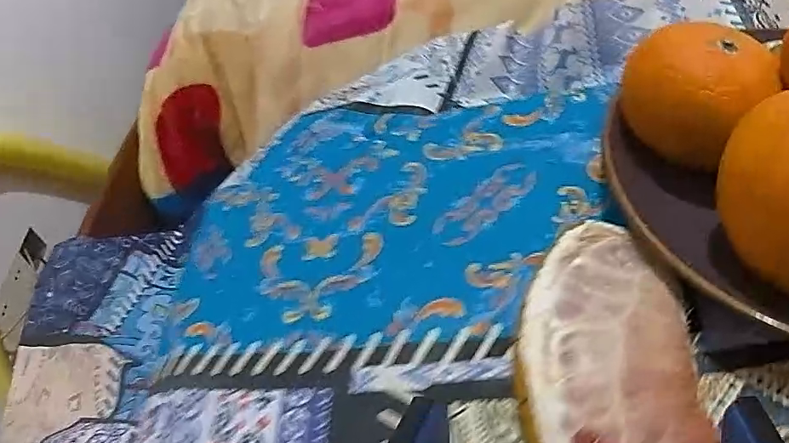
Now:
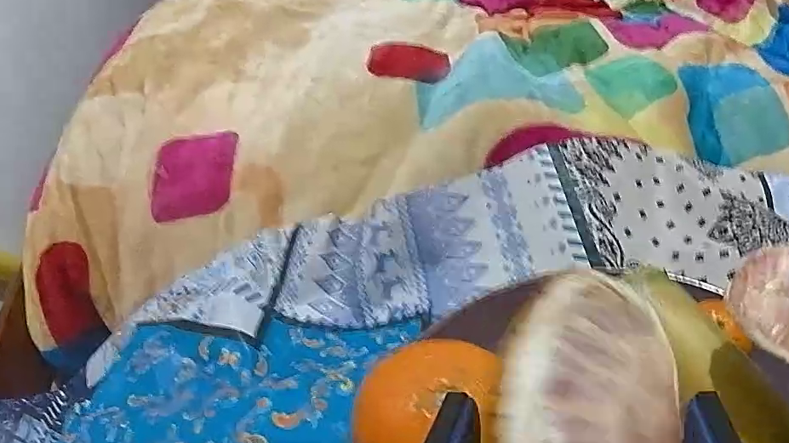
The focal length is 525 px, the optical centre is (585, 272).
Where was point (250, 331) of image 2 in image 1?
[432, 108]
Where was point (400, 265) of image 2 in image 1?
[581, 63]
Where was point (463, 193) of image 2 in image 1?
[639, 7]
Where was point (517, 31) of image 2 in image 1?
out of view
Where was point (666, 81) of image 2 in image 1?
out of view
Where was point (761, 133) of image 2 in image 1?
out of view
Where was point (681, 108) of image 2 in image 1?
out of view
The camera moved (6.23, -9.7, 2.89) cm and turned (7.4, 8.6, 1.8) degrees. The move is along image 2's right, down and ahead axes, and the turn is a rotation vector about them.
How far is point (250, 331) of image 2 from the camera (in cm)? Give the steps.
In image 1: (432, 108)
Lens distortion: too large to triangulate
Estimated depth ≈ 27.8 cm
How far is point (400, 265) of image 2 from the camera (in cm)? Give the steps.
In image 1: (581, 63)
Lens distortion: too large to triangulate
Estimated depth ≈ 33.3 cm
